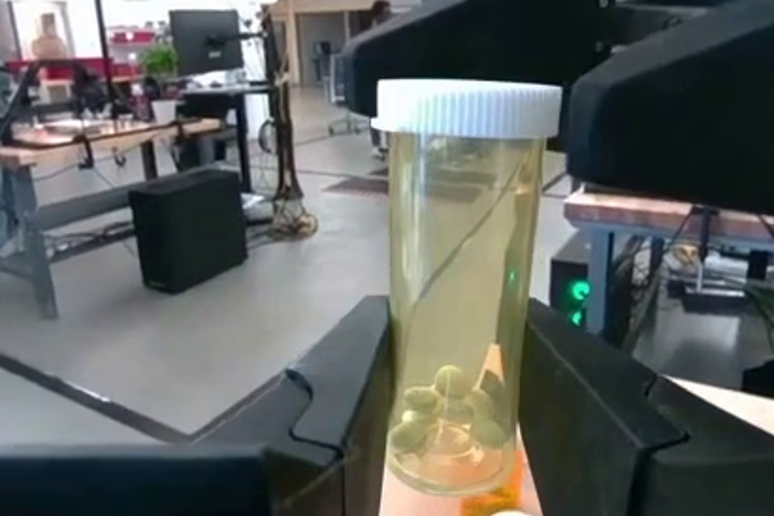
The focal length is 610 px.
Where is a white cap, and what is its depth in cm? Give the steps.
Pixel: (479, 110)
Edge pixels: (378, 104), (558, 113)
Size in the image = √((558 - 378)² + (113 - 104)²) = 180 px
Actual size ≈ 2.5 cm
Depth = focal length × actual size / size in the image = 610 × 2.5 / 180 = 8.5 cm
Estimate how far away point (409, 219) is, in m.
0.088
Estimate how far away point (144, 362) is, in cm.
265.6
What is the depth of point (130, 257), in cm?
392.5
